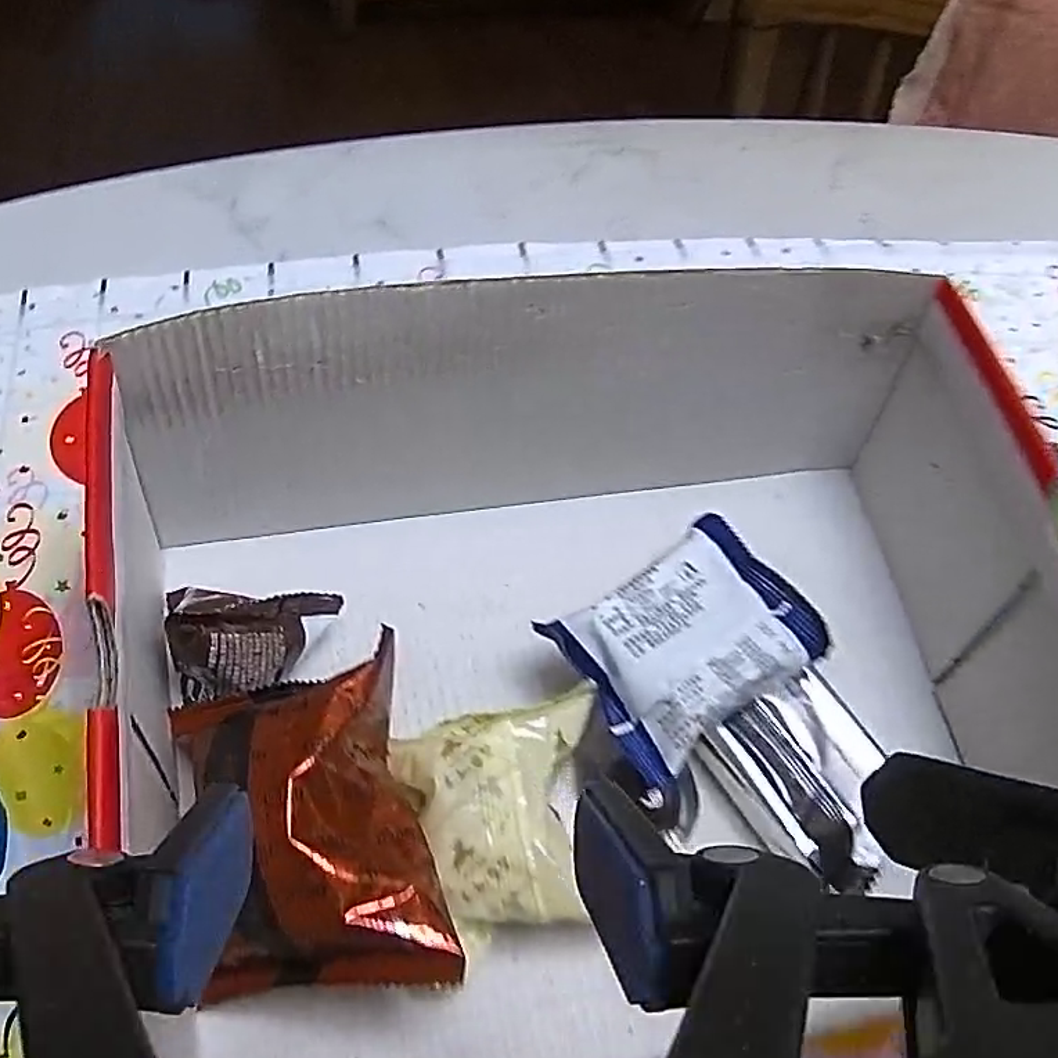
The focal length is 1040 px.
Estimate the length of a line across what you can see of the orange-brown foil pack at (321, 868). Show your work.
Actual size: about 8.3 cm
Edges: (300, 684), (334, 981)
Apparent size = sqrt((334 - 300)^2 + (981 - 684)^2) = 299 px
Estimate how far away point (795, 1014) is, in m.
0.07
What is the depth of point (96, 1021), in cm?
7.1
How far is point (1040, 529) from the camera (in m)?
0.28
